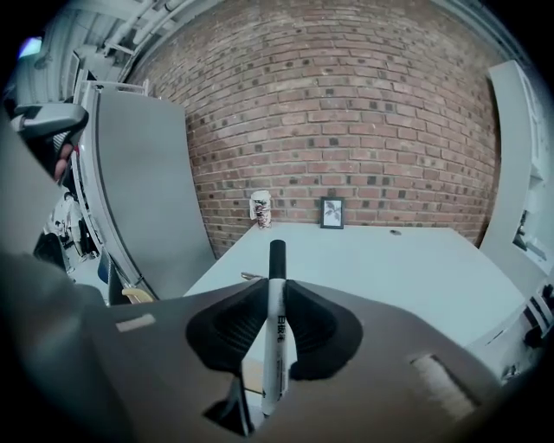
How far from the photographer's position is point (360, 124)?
43.3 cm

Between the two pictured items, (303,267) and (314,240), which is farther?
(314,240)

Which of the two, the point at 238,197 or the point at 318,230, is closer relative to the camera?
the point at 318,230

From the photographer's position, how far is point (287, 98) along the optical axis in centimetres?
46.6

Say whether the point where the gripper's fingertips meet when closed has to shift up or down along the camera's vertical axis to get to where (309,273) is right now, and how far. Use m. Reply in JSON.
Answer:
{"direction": "down", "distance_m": 0.112}

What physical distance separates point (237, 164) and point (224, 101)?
36.0 cm

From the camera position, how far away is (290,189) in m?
0.633

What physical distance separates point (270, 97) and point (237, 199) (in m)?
0.554

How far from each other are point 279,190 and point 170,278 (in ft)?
2.415

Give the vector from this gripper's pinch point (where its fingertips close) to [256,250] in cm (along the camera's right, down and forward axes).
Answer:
(-6.9, 7.4, 38.2)

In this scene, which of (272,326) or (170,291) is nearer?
(272,326)

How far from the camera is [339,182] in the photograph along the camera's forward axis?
557 millimetres

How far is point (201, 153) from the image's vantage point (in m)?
0.683

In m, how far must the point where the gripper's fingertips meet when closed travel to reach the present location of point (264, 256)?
0.356

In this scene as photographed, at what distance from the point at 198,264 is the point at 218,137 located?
77.4 cm

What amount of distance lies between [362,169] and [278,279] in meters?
0.612

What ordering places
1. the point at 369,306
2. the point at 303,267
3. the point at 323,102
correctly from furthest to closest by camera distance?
the point at 323,102 → the point at 303,267 → the point at 369,306

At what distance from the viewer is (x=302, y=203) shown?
2.110ft

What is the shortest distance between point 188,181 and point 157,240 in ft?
1.183

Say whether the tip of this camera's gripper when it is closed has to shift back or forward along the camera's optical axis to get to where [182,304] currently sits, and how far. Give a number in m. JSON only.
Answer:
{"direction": "back", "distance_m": 0.052}

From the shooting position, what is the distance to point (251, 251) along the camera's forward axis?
485 millimetres

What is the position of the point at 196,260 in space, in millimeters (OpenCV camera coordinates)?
(-500, 274, 730)

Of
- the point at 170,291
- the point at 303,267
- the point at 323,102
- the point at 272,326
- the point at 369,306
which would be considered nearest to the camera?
the point at 369,306

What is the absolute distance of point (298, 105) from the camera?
47.1cm

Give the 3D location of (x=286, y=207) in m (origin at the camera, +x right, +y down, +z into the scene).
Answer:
(0.054, -0.053, 0.673)

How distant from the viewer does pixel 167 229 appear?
1.783ft

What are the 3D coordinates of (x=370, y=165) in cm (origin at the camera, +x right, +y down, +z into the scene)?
(41.6, -23.0, 48.9)
